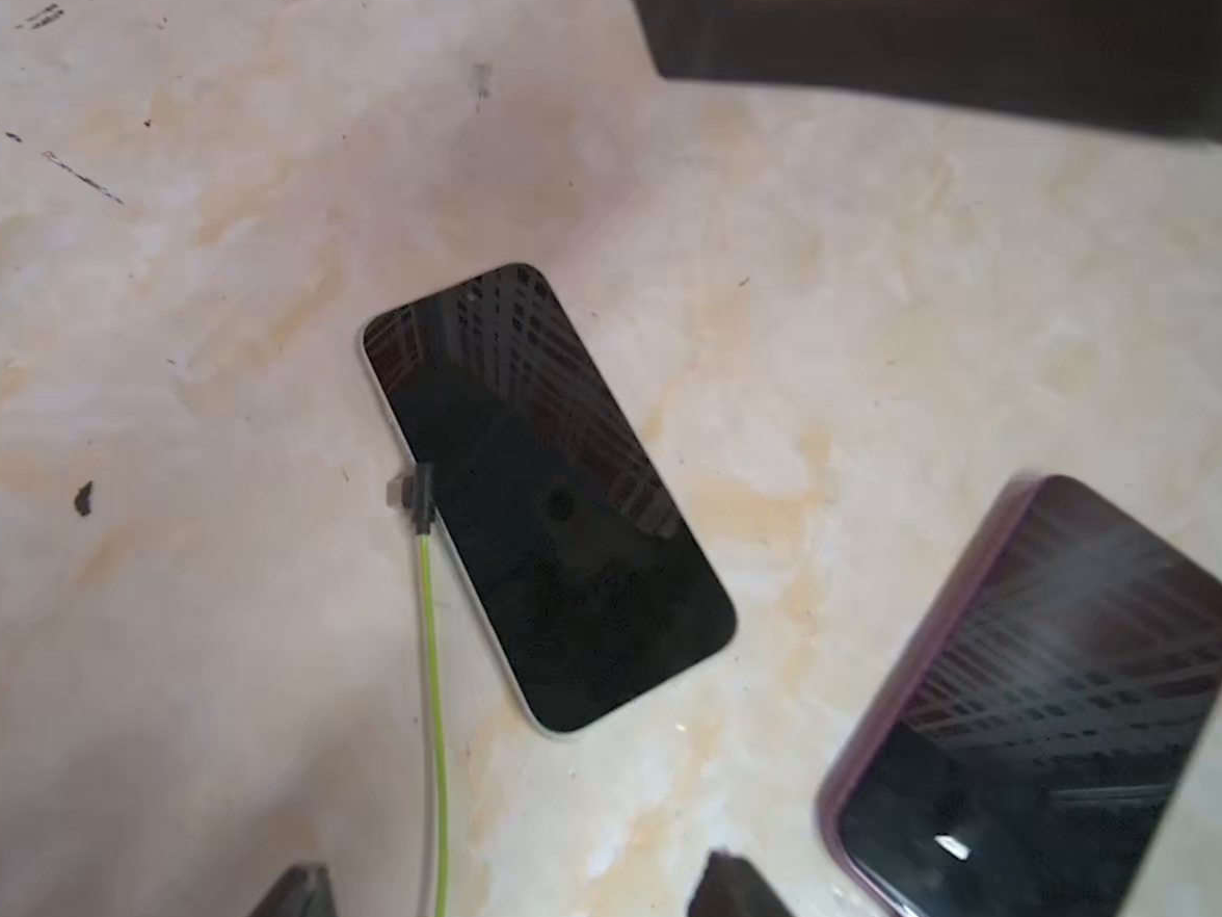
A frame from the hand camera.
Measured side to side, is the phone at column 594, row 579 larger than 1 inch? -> yes
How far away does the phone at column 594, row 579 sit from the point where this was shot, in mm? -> The camera is 215 millimeters from the phone at column 594, row 579.
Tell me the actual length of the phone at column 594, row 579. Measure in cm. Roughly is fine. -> 14 centimeters or so.
